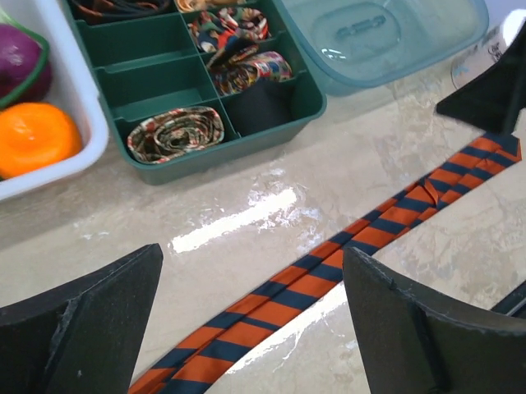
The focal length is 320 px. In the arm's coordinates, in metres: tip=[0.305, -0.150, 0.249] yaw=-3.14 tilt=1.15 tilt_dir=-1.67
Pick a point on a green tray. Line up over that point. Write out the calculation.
Green tray: pixel (163, 80)
Where the gripper would land: (210, 279)
Error right in the image ≈ -0.072 m
Error up in the image ≈ 0.229 m
Image right, in the arm's axes = (cos(yaw), sin(yaw)) = (cos(-3.14), sin(-3.14)) = (-1.000, -0.002)
Image up, in the arm's axes = (-sin(yaw), cos(yaw)) = (0.002, -1.000)
Move = error right × image right + error up × image up = -0.072 × (-1.000, -0.002) + 0.229 × (0.002, -1.000) = (0.072, -0.229) m
Target = tip + move = (0.305, -0.150) + (0.072, -0.229) = (0.377, -0.379) m
Distance to move = √(0.072² + (-0.229)²) = 0.240 m
Lined up before moving (within 0.02 m)? 0.240 ≥ 0.02, so no
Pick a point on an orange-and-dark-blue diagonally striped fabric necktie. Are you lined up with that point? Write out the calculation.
Orange-and-dark-blue diagonally striped fabric necktie: pixel (198, 361)
Where the gripper would land: (210, 279)
Error right in the image ≈ -0.008 m
Error up in the image ≈ -0.084 m
Image right, in the arm's axes = (cos(yaw), sin(yaw)) = (cos(-3.14), sin(-3.14)) = (-1.000, -0.002)
Image up, in the arm's axes = (-sin(yaw), cos(yaw)) = (0.002, -1.000)
Move = error right × image right + error up × image up = -0.008 × (-1.000, -0.002) + (-0.084) × (0.002, -1.000) = (0.008, 0.084) m
Target = tip + move = (0.305, -0.150) + (0.008, 0.084) = (0.313, -0.066) m
Distance to move = √(0.008² + 0.084²) = 0.084 m
Lined up (within 0.02 m)? 0.084 ≥ 0.02, so no
